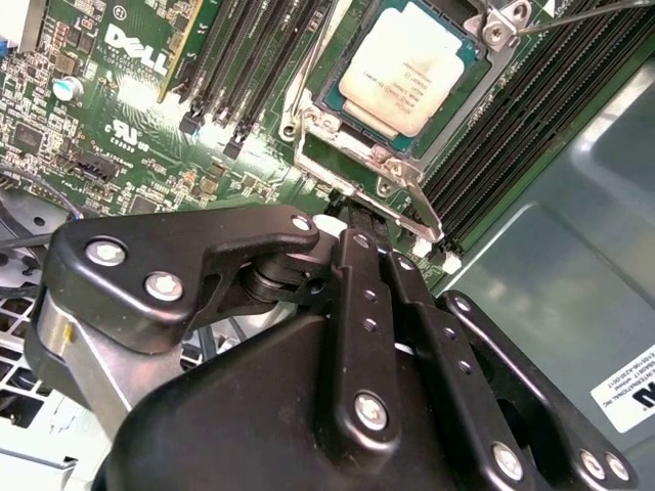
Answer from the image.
Tell me if pixel x=464, y=452 is farther away than pixel x=625, y=287.
no
i need the depth for pixel x=73, y=50
Answer in cm.
Looks like 17.1 cm.
Pixel x=513, y=458 is how far from the camera? Answer in cm.
It's 6.8 cm away.
Tell me the distance between pixel x=513, y=458 and pixel x=118, y=83. Answer in cm.
approx 19.7 cm
For this image, determine the depth of pixel x=464, y=387. Answer in cm.
Somewhere near 8.1 cm.
How far are pixel x=625, y=287 and pixel x=73, y=50 from each other? Answer in cm.
That's roughly 23.9 cm.
If you stretched a string from pixel x=464, y=387 straight to pixel x=342, y=173, how long would it be? Answer in cm.
roughly 14.0 cm
